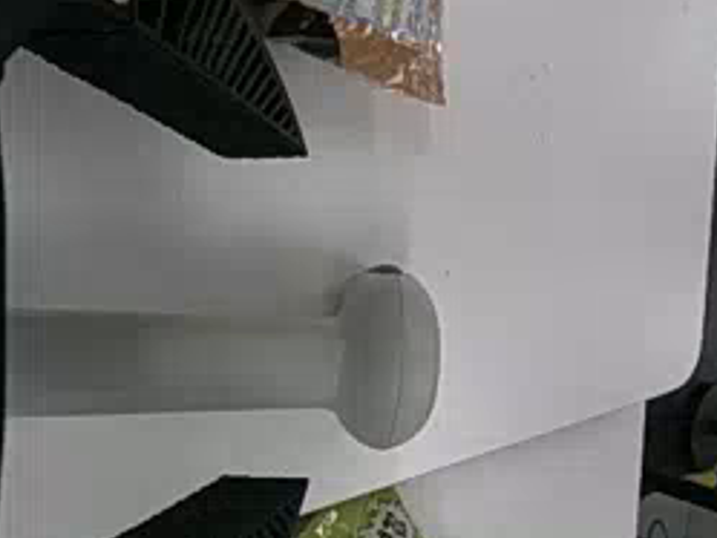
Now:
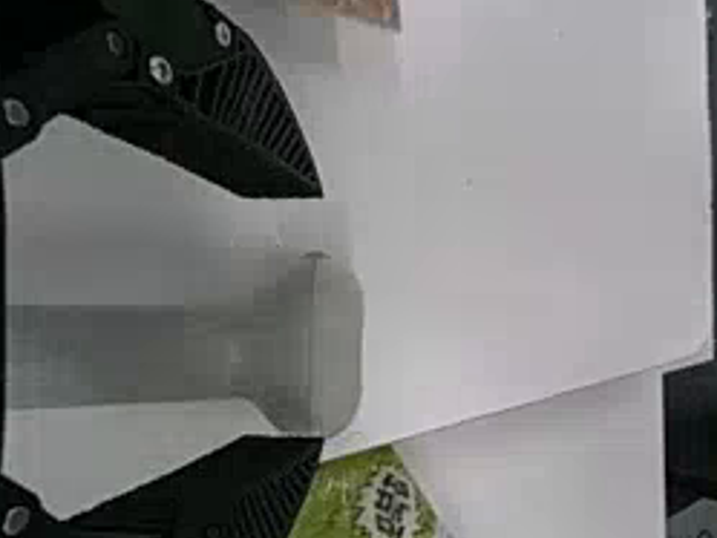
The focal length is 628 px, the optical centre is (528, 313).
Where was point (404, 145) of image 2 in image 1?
[428, 190]
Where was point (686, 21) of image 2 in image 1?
[705, 59]
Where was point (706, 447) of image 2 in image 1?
[667, 440]
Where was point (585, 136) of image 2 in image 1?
[601, 177]
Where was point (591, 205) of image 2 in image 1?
[600, 245]
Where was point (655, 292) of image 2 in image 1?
[651, 328]
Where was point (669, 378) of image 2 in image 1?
hidden
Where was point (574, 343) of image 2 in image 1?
[572, 381]
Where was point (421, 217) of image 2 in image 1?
[439, 261]
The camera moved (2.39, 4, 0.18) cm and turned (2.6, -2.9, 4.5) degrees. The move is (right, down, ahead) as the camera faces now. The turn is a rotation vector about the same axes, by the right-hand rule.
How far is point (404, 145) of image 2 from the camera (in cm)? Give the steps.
Same point in image 1: (428, 190)
Lens distortion: small
With the camera's turn undone = (428, 190) rotated by (-2.6, 2.9, -4.5) degrees = (453, 227)
Disparity in y = 227 - 145 = 82 px
Pixels from centre = 227 - 313 = -86 px
Depth = (focal length * move down - pixels from centre * move ahead) / disparity = (628 * 4 - (-86) * 0.18) / 82 = (2512 - (-15.48)) / 82 = 2527.48 / 82 = 30.8 cm
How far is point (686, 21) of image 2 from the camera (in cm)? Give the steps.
Same point in image 1: (705, 59)
Lens distortion: small
With the camera's turn undone = (705, 59) rotated by (-2.6, 2.9, -4.5) degrees = (717, 74)
Disparity in y = 74 - 21 = 53 px
Pixels from centre = 74 - 313 = -239 px
Depth = (focal length * move down - pixels from centre * move ahead) / disparity = (628 * 4 - (-239) * 0.18) / 53 = (2512 - (-43.02)) / 53 = 2555.02 / 53 = 48.2 cm
